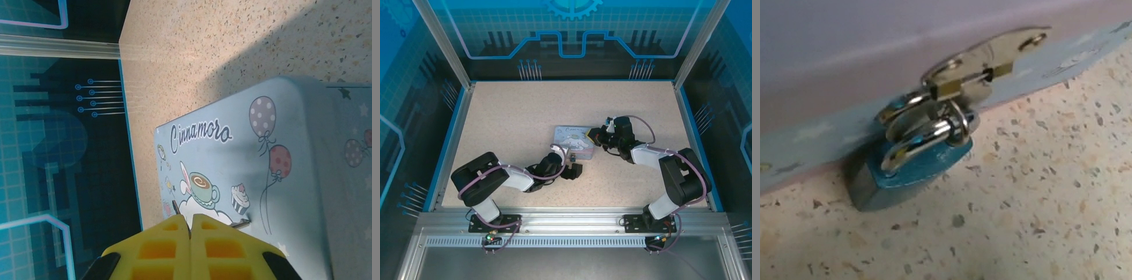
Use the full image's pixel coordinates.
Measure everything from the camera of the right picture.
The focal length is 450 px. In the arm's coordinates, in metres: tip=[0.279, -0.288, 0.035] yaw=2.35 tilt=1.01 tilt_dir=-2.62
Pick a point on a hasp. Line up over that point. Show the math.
Hasp: pixel (980, 68)
Where the gripper would land: (920, 254)
Error right in the picture ~ -0.009 m (measured in the arm's xy plane; from this camera angle, the point appears right of the landing spot)
Error up in the picture ~ 0.022 m
Picture right, in the arm's axes = (cos(yaw), sin(yaw)) = (cos(2.35), sin(2.35)) = (-0.703, 0.711)
Picture up, in the arm's axes = (-sin(yaw), cos(yaw)) = (-0.711, -0.703)
Move = error right * picture right + error up * picture up = -0.009 * (-0.703, 0.711) + 0.022 * (-0.711, -0.703) = (-0.009, -0.022) m
Target = tip + move = (0.279, -0.288) + (-0.009, -0.022) = (0.270, -0.310) m
Distance to move = sqrt((-0.009)**2 + (-0.022)**2) = 0.024 m
Lined up before moving (within 0.02 m)? 0.024 >= 0.02, so no
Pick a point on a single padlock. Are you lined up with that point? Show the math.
Single padlock: pixel (910, 165)
Where the gripper would land: (920, 254)
Error right in the picture ~ -0.011 m
Error up in the picture ~ 0.015 m
Picture right, in the arm's axes = (cos(yaw), sin(yaw)) = (cos(2.35), sin(2.35)) = (-0.703, 0.711)
Picture up, in the arm's axes = (-sin(yaw), cos(yaw)) = (-0.711, -0.703)
Move = error right * picture right + error up * picture up = -0.011 * (-0.703, 0.711) + 0.015 * (-0.711, -0.703) = (-0.003, -0.018) m
Target = tip + move = (0.279, -0.288) + (-0.003, -0.018) = (0.276, -0.306) m
Distance to move = sqrt((-0.003)**2 + (-0.018)**2) = 0.018 m
Lined up (within 0.02 m)? 0.018 < 0.02, so yes
